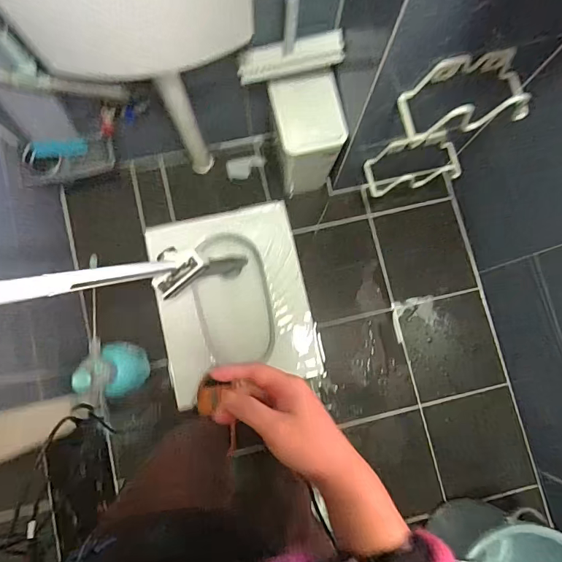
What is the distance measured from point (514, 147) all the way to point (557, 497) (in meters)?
0.94

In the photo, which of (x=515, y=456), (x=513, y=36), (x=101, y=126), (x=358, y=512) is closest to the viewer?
(x=358, y=512)

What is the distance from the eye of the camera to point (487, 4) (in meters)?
0.81

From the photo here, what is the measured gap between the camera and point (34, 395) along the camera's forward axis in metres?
0.92

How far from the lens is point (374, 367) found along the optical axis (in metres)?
1.23

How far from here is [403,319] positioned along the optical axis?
124.3cm

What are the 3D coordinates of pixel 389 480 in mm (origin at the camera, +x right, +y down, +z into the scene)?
(310, 569, 1168)

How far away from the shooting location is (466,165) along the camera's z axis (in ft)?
3.84

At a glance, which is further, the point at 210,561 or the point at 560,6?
the point at 560,6

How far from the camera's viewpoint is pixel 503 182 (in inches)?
41.54

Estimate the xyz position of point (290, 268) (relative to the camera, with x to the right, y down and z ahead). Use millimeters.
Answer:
(31, -37, 1279)

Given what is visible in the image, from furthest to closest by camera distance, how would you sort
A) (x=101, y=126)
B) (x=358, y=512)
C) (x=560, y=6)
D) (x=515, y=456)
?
(x=515, y=456) > (x=101, y=126) > (x=560, y=6) > (x=358, y=512)

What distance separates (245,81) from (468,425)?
1.10 meters

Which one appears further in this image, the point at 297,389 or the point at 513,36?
the point at 513,36

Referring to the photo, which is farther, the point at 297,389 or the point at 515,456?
the point at 515,456

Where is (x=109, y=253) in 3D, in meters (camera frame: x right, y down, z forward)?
(-0.507, -0.081, 1.245)

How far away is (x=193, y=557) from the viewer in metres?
0.47

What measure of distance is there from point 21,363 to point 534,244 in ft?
4.05

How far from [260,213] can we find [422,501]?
0.96 meters

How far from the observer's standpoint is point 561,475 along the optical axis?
3.481ft

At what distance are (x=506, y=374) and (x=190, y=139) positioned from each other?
110.6cm

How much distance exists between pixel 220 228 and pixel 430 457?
3.040 ft

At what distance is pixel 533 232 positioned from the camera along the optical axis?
987mm
